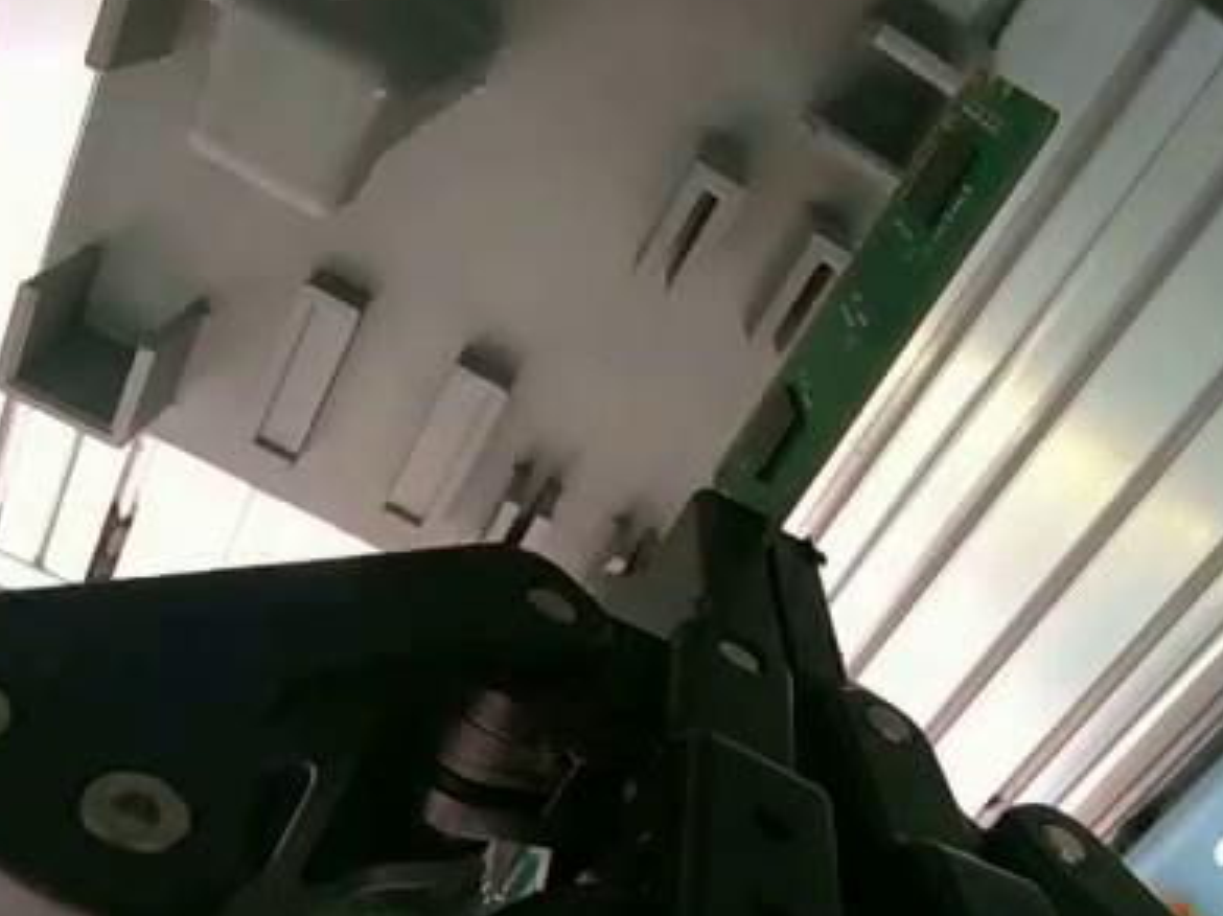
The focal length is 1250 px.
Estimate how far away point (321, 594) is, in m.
0.102
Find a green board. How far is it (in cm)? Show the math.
Pixel: (898, 249)
Edges: (743, 503), (1020, 88)
Size in pixels = sqrt((1020 - 743)^2 + (503 - 88)^2) = 499 px
Actual size: about 6.6 cm
Distance = focal length * actual size / size in pixels = 1250 * 6.6 / 499 = 16.5 cm
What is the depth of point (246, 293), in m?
0.359
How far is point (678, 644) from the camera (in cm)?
12.6
